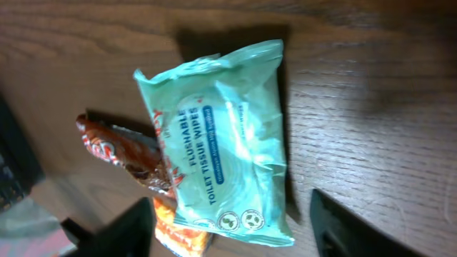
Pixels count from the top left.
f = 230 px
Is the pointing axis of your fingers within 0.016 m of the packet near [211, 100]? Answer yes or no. No
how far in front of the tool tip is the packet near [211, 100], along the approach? Estimated 0.038 m.
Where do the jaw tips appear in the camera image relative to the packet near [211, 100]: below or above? The jaw tips appear below the packet near [211, 100] in the camera image.
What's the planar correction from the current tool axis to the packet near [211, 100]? Move 0.007 m to the left and 0.036 m up.
